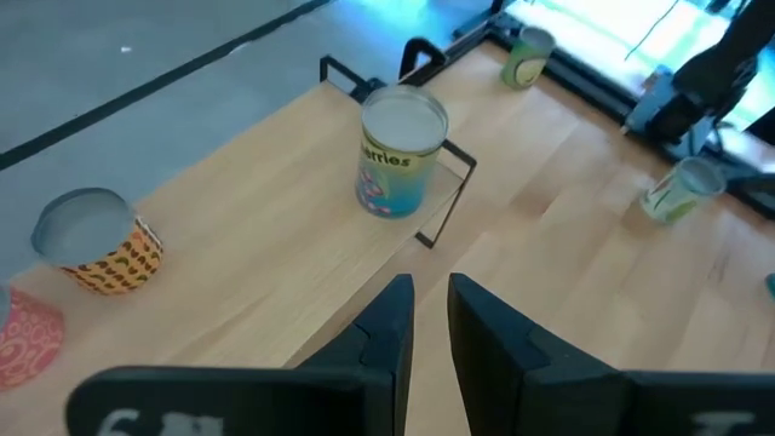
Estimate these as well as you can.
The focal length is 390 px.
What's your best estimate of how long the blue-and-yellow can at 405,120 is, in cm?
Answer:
11.3
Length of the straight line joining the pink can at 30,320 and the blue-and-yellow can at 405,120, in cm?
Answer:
28.7
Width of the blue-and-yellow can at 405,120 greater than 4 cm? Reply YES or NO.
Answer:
YES
